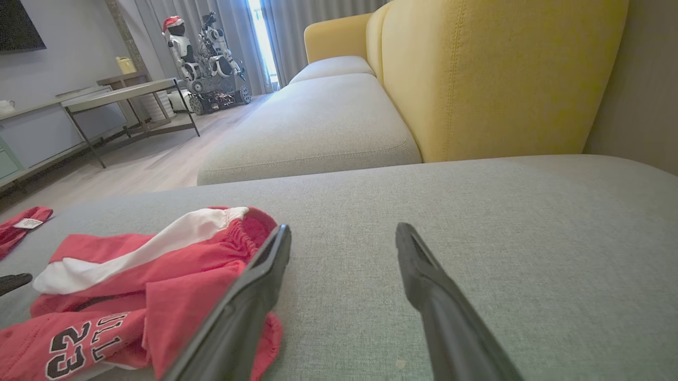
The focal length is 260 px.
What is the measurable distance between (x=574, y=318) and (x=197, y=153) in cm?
209.9

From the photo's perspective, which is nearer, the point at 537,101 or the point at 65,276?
the point at 65,276

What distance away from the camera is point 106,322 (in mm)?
179

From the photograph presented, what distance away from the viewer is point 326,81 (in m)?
1.267

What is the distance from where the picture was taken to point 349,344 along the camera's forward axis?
7.15 inches

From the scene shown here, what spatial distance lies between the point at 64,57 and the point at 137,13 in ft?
3.812

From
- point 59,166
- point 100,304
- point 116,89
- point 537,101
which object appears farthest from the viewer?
point 116,89

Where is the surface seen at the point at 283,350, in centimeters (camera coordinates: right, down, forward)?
(-4.0, 9.9, 18.5)

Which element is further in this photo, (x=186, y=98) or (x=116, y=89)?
(x=186, y=98)

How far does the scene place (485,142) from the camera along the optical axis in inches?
20.03

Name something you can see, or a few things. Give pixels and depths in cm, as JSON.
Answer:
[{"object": "gathered waistband", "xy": [249, 224], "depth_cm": 21.6}]

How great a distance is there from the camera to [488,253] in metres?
0.228

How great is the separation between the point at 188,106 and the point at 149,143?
104.6cm

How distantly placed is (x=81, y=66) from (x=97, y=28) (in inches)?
20.29

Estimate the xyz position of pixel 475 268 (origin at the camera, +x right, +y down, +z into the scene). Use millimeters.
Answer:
(114, 48, 217)

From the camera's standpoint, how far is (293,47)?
10.797 feet

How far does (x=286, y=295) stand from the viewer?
0.724ft

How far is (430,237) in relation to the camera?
0.253 metres
